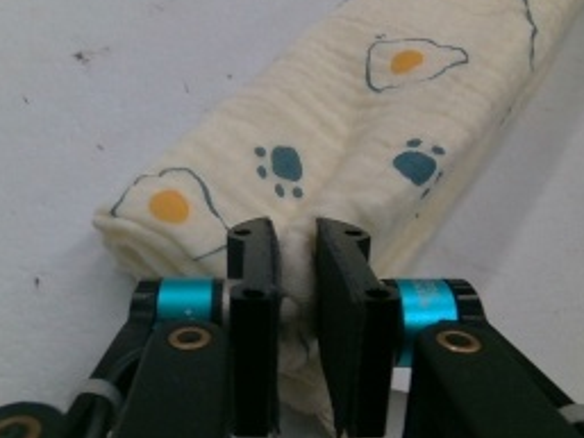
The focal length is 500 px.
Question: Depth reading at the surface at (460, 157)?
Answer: 13.5cm

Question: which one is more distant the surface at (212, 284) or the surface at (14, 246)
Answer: the surface at (14, 246)

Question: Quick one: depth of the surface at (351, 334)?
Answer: 7.6cm

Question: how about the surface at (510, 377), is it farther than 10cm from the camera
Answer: no

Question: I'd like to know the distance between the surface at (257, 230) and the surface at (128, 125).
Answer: 8.2cm

